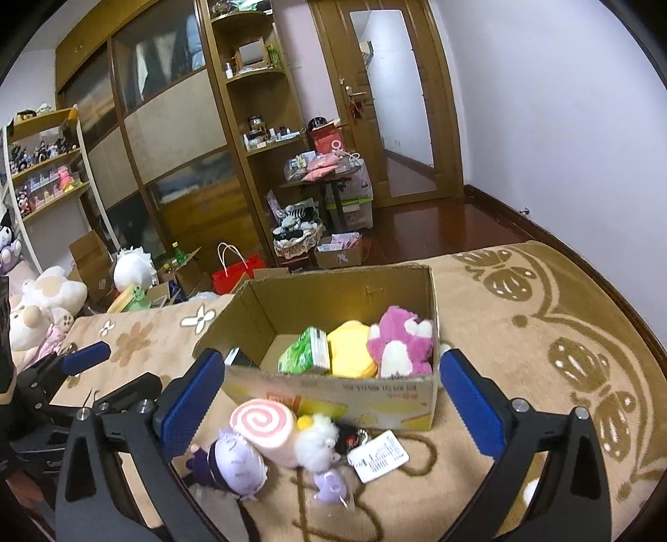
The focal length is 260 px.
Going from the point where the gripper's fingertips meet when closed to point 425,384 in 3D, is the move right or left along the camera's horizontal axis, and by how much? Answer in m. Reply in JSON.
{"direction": "right", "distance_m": 0.065}

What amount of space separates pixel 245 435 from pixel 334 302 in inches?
7.72

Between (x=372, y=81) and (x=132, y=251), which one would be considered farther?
(x=372, y=81)

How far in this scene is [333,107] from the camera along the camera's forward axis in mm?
1547

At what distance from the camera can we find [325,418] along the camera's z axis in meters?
0.22

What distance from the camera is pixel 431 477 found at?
6.86 inches

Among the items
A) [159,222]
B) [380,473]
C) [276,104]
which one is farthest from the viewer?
[159,222]

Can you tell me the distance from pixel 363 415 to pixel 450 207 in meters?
1.96

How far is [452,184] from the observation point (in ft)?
6.18

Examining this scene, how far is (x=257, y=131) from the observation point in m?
1.26

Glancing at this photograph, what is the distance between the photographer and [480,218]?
158.1 centimetres

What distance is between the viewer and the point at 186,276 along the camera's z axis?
1167 millimetres

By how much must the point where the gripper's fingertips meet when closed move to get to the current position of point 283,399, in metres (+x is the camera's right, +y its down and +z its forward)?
(-0.050, 0.087, 0.106)

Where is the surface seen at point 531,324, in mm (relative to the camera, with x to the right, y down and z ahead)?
(272, 66, 271)

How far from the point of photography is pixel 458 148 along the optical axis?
1703mm

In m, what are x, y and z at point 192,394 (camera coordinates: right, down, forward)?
(-0.051, 0.043, 0.077)

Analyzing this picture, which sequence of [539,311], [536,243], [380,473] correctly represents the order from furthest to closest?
[536,243], [539,311], [380,473]

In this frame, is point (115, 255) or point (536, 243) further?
point (115, 255)

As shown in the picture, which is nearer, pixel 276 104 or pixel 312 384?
pixel 312 384

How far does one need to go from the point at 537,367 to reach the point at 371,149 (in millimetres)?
1849

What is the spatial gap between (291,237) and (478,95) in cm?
161.2

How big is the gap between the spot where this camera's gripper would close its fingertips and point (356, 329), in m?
0.18

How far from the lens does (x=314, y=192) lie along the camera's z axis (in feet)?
5.17

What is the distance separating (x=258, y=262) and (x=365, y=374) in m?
0.85

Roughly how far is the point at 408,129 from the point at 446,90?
1.582 ft

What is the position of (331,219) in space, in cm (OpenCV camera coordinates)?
(-0.8, -36.9, 164.6)

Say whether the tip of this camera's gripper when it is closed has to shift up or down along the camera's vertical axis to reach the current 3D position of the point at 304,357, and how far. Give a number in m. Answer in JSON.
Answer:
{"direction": "down", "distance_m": 0.051}
